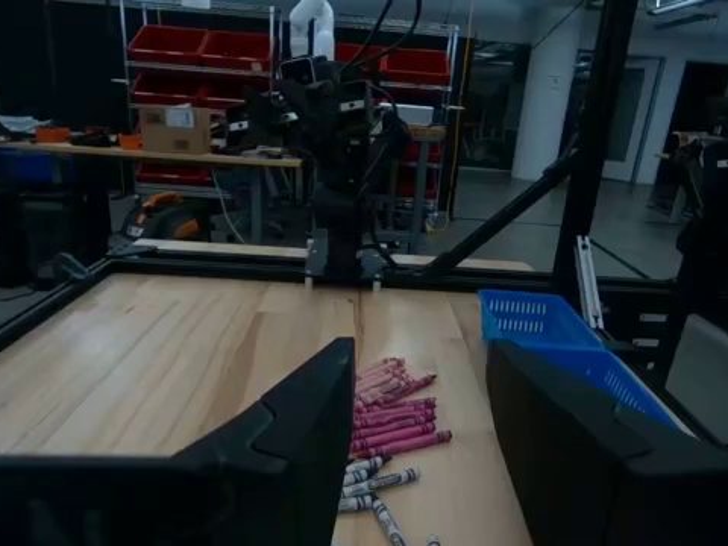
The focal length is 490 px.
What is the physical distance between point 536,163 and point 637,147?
1106 mm

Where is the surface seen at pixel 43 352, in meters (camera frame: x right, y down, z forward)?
(-0.347, 0.086, 0.539)

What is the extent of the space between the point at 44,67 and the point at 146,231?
2745mm

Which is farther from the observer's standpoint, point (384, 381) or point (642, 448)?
point (384, 381)

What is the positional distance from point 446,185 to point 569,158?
3187 mm

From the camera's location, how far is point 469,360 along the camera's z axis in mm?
582

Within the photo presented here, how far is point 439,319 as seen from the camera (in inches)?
27.08

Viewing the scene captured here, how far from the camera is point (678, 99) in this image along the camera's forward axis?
4.882 m

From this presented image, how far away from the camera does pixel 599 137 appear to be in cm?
70.6

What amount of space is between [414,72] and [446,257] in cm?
298.6

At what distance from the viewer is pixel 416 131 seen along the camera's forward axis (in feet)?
8.316

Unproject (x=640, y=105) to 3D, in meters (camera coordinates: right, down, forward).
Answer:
(2.877, -1.741, 4.985)

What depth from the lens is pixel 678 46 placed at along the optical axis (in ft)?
15.624

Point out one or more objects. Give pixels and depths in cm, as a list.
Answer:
- crayons (387, 428): 44.1 cm

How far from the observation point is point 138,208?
229.8 centimetres

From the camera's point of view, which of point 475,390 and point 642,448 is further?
point 475,390

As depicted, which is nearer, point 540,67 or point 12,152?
point 12,152

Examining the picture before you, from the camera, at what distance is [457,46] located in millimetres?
3427
